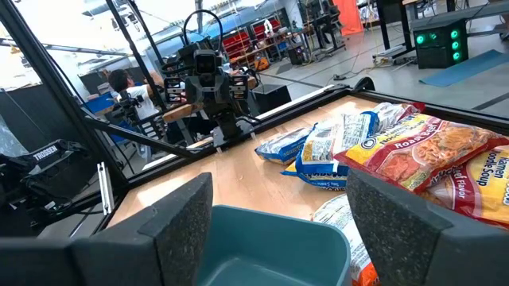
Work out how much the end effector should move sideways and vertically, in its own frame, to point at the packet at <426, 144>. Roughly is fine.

19 centimeters to the right, 5 centimeters down

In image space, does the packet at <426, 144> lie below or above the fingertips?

above

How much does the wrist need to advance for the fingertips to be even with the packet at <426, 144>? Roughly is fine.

approx. 18 centimeters

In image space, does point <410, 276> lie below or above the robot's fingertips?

below

